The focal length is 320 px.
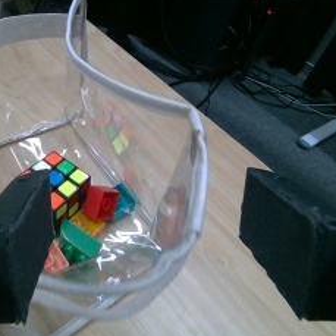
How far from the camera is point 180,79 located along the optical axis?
1.81 m

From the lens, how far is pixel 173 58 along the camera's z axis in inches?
71.08

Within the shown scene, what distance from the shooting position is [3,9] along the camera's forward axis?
0.26 m

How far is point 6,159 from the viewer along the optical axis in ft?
1.23

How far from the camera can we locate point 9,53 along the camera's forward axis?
1.712ft

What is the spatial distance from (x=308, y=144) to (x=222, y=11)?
777 millimetres

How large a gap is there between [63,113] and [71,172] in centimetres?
17.0

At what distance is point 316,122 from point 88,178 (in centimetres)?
183.3

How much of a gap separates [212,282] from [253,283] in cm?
4.8

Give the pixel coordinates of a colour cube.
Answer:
[56, 183]

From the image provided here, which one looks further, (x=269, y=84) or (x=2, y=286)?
(x=269, y=84)

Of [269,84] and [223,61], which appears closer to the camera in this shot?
[223,61]

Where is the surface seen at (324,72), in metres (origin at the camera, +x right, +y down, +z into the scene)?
(0.898, -0.555, 2.002)

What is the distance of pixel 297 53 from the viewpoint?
85.34 inches

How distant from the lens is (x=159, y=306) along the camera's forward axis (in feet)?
1.04

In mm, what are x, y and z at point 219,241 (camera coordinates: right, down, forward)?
(59, 87, 390)

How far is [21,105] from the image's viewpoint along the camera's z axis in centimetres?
44.6

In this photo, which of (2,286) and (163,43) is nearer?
(2,286)
